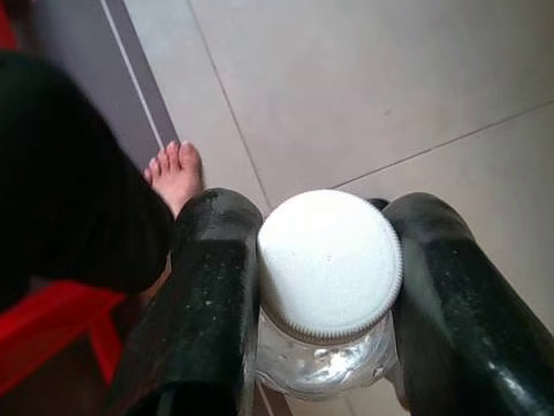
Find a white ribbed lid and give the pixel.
(328, 265)

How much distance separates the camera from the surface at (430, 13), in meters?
0.629

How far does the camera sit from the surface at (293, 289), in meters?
0.080

